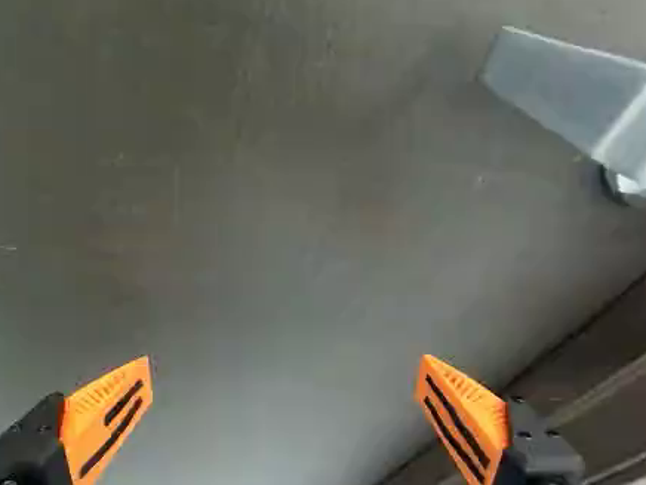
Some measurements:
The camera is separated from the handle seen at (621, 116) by 0.093 metres.
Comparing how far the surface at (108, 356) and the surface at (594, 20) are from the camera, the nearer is the surface at (594, 20).
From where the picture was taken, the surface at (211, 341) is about 0.200 metres away.
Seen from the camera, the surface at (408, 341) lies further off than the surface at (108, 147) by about 0.112 metres.
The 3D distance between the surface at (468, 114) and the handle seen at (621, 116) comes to 0.058 metres.
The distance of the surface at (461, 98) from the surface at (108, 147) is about 0.128 metres.
